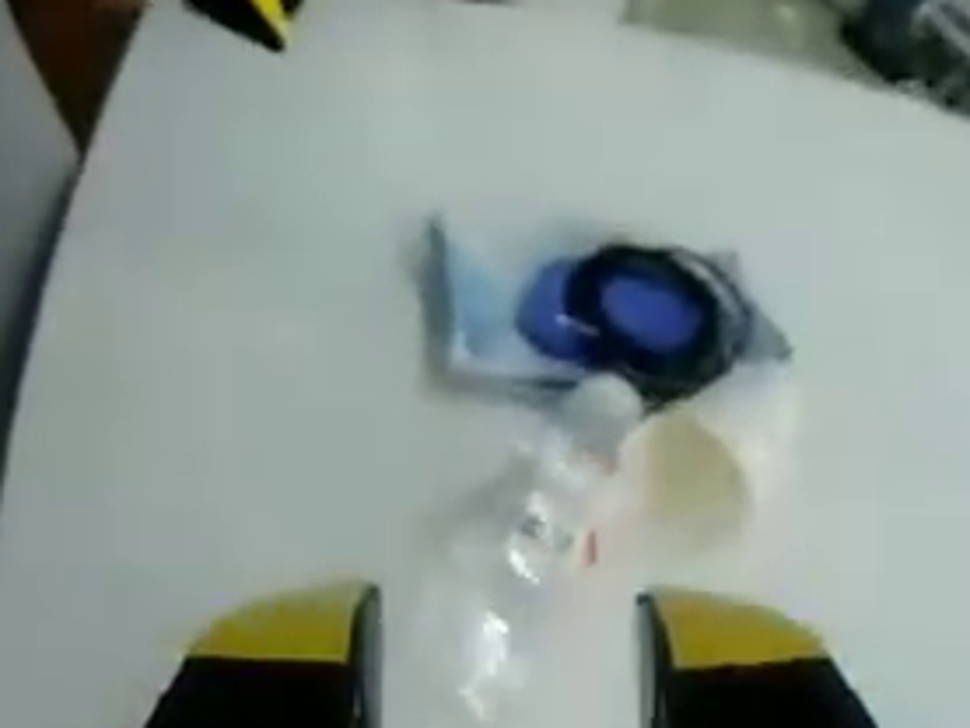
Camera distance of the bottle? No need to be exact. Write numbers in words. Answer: twenty-five centimetres
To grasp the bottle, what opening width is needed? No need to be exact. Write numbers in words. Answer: four centimetres
